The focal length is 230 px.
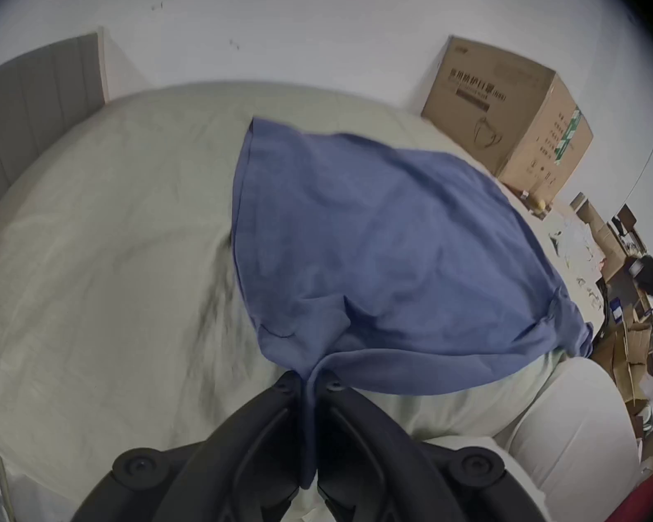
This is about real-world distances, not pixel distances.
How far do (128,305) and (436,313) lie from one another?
0.28 meters

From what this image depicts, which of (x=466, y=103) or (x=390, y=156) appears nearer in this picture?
(x=390, y=156)

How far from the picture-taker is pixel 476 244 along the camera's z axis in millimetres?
308

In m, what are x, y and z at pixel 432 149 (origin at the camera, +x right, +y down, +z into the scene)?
(0.307, -0.319, 0.585)

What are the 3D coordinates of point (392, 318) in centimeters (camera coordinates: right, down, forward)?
(5.8, 4.9, 19.7)

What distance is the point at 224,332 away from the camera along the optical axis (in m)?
0.16

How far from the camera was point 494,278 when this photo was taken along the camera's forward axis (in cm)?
27.2

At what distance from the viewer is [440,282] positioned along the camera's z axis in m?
0.24

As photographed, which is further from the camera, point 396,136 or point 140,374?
point 396,136

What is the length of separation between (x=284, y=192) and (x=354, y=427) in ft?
0.83

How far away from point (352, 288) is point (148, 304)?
0.18 metres

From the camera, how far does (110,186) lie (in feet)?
0.72

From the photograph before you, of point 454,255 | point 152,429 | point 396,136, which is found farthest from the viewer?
point 396,136

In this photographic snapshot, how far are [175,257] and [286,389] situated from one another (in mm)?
166

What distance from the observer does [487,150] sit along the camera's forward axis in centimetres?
69.2

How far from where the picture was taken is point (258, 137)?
34.3 centimetres

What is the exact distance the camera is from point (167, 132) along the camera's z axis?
1.101ft

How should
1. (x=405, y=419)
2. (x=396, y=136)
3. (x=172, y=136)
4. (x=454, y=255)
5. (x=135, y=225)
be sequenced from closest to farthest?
1. (x=405, y=419)
2. (x=135, y=225)
3. (x=454, y=255)
4. (x=172, y=136)
5. (x=396, y=136)

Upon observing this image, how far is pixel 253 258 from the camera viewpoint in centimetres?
20.0

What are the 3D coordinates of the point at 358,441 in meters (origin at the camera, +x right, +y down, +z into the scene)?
(0.011, 0.056, 0.058)

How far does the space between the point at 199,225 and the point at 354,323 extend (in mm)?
176

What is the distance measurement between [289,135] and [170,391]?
1.274 ft
